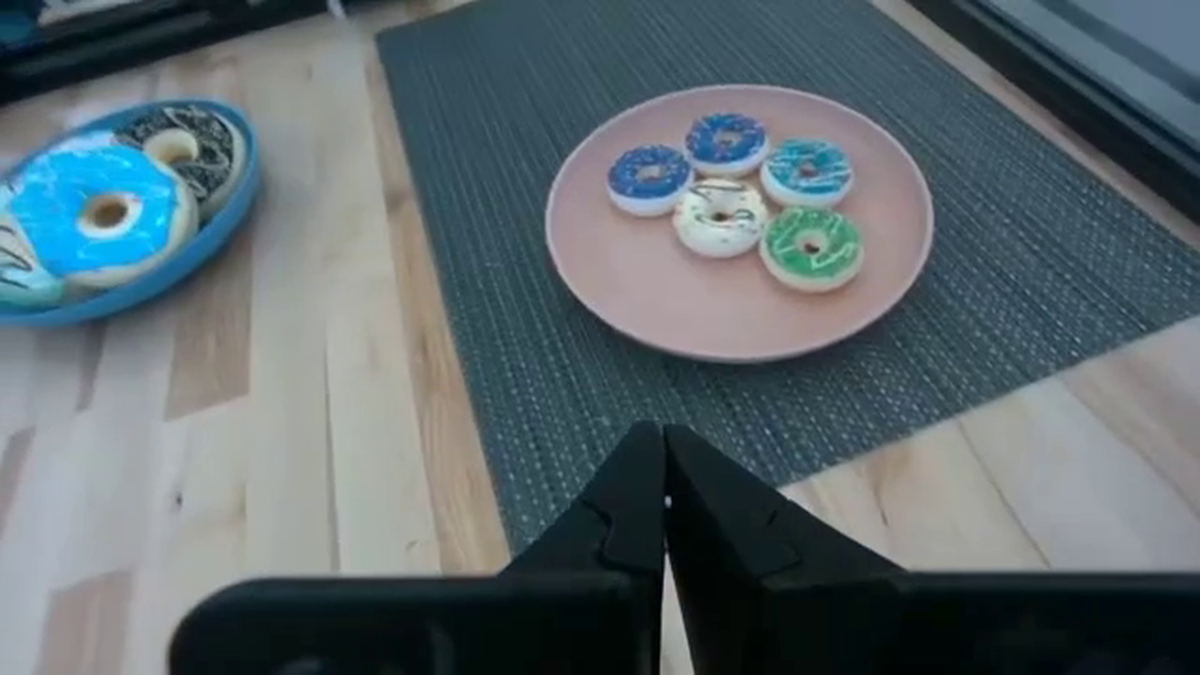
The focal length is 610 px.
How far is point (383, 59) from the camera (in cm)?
49.5
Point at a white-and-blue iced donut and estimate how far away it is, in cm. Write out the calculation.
Position in the image: (807, 175)
Opposite edges: (760, 173), (852, 173)
Size in the image = 852 - 760 = 92 px
Actual size ≈ 4.8 cm
Distance = focal length × actual size / size in the image = 610 × 4.8 / 92 = 31.8 cm
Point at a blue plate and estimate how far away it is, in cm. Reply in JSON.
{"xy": [132, 293], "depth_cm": 34.5}
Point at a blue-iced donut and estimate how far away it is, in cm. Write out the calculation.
Position in the image: (726, 143)
Opposite edges: (687, 145), (767, 145)
Size in the image = 767 - 687 = 80 px
Actual size ≈ 4.6 cm
Distance = focal length × actual size / size in the image = 610 × 4.6 / 80 = 35.1 cm
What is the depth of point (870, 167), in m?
0.330
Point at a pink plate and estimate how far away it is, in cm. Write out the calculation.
Position in the image: (705, 308)
Opposite edges: (546, 223), (932, 223)
Size in the image = 932 - 546 = 386 px
Actual size ≈ 19.4 cm
Distance = focal length × actual size / size in the image = 610 × 19.4 / 386 = 30.7 cm
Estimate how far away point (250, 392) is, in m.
0.325
